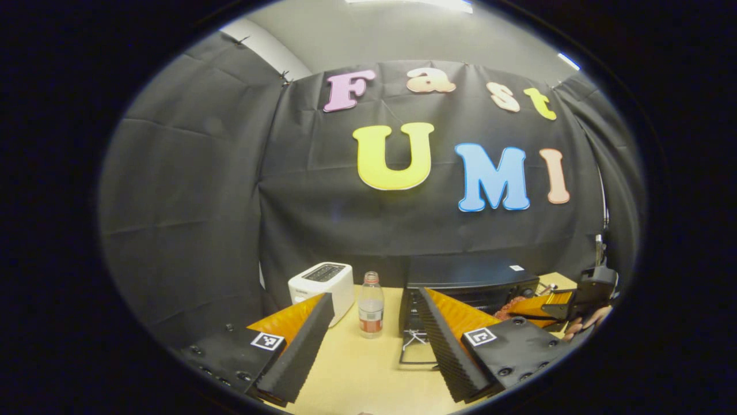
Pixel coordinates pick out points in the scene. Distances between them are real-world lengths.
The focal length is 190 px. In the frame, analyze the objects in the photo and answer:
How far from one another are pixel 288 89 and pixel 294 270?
4.306 ft

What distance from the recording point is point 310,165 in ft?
2.670

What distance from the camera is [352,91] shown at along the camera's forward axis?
0.839m

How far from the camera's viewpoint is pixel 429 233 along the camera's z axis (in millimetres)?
711

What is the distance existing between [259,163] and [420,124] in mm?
820

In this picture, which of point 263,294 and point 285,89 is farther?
point 285,89

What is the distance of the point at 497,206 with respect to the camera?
0.639 metres

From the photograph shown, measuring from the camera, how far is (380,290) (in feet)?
1.298

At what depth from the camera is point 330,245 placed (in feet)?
2.600

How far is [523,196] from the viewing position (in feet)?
1.985

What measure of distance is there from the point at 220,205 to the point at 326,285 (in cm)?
57.9

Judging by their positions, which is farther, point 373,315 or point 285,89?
point 285,89

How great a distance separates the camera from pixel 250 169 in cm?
72.7

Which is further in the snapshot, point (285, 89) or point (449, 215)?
point (285, 89)

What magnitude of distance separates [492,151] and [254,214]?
1141 millimetres

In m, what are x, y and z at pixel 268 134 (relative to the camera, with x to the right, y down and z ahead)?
(-0.573, -0.505, 0.844)

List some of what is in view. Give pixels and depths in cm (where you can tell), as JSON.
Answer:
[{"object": "electric oven", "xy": [472, 279], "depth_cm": 35.9}, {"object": "white toaster", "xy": [322, 286], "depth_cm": 42.7}, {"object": "bottle", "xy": [371, 304], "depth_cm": 38.3}, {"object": "table", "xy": [357, 369]}]

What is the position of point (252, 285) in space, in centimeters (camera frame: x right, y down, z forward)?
(-54.1, 38.2, 66.8)
